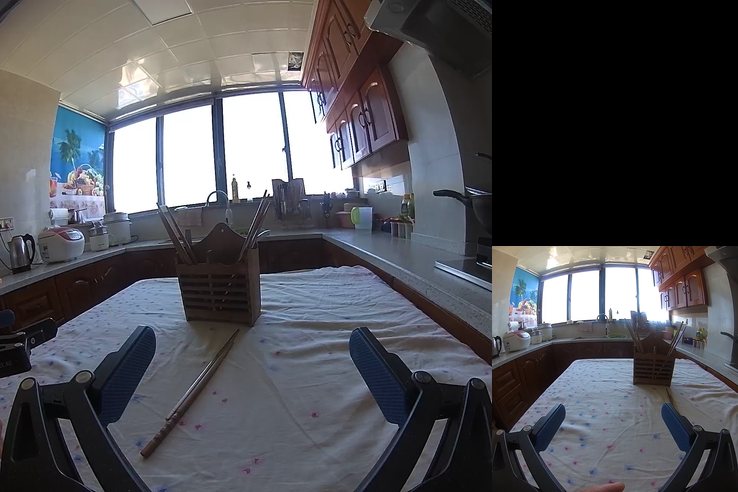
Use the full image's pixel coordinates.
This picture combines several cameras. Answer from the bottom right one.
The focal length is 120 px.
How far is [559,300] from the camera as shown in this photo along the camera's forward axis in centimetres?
174.5

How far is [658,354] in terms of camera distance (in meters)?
0.365

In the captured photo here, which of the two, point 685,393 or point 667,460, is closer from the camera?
point 667,460

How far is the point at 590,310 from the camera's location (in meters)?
1.814

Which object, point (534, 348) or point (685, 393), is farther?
point (534, 348)

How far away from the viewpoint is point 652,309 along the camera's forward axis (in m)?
1.763

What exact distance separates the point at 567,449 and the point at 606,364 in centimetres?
49.6

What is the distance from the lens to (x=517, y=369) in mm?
756

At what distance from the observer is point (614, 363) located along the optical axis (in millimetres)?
633

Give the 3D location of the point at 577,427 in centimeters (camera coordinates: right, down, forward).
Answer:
(-7.9, 12.5, 21.7)

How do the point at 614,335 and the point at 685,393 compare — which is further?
the point at 614,335

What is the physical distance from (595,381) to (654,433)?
0.946 ft

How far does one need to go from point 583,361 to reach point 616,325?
1356 millimetres

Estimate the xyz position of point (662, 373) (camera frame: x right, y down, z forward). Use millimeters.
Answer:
(164, 15, 384)

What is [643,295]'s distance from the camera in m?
1.680

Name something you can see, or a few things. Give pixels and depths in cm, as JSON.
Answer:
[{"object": "table", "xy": [599, 390], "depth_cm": 37.0}]

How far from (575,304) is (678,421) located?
87.20 inches

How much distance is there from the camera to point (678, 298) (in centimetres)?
114.8
